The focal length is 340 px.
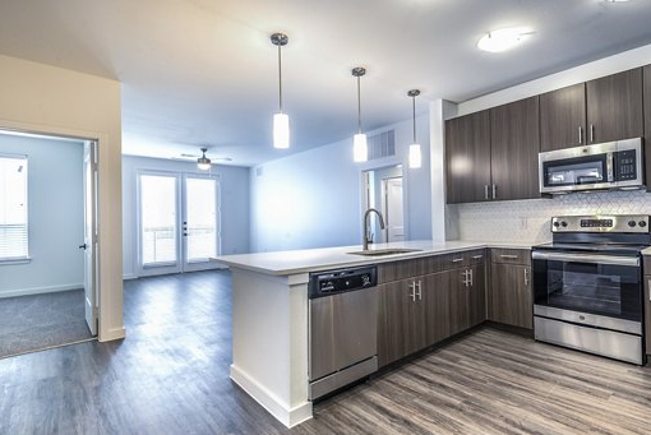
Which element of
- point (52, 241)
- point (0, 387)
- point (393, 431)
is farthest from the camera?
point (52, 241)

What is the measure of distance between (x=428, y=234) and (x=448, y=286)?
1.68 m

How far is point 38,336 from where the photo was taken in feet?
11.5

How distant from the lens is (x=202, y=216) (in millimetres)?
8101

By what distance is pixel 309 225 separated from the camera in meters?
6.87

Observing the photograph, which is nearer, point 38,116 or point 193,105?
point 38,116

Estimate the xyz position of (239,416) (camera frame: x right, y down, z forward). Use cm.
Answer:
(-52, 120, 198)

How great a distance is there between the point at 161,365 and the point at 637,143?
169 inches

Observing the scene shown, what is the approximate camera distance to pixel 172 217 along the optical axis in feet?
25.2

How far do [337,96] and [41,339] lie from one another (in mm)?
4044

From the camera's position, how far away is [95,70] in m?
3.23

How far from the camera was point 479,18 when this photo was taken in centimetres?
249

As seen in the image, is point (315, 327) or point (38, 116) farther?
point (38, 116)

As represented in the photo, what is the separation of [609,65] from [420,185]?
2236 millimetres

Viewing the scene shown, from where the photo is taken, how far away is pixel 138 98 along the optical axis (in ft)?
13.0

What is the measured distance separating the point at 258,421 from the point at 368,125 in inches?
170

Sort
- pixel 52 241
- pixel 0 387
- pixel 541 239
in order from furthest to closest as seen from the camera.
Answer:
1. pixel 52 241
2. pixel 541 239
3. pixel 0 387

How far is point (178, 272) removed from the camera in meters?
7.68

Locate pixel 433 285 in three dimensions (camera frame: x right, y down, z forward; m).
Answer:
(0.93, 0.59, 2.89)

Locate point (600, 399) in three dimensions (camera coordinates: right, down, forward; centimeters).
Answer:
(174, 116, 211)

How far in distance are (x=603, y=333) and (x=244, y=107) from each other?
4.30 meters

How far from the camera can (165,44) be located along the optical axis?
276cm

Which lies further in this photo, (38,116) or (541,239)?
(541,239)
